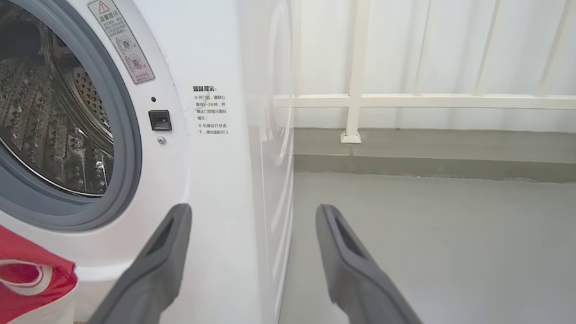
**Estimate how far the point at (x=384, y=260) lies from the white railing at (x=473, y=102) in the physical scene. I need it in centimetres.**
About 69.9 cm, straight-line.

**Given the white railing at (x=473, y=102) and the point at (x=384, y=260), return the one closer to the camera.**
Closer: the point at (x=384, y=260)

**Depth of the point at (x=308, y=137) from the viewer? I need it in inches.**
The depth is 49.9 in.

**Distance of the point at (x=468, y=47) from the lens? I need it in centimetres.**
It's about 113.7 cm away.

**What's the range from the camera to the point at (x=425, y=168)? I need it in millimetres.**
It's about 1195 mm away.

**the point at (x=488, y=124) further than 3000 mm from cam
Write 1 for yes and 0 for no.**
0

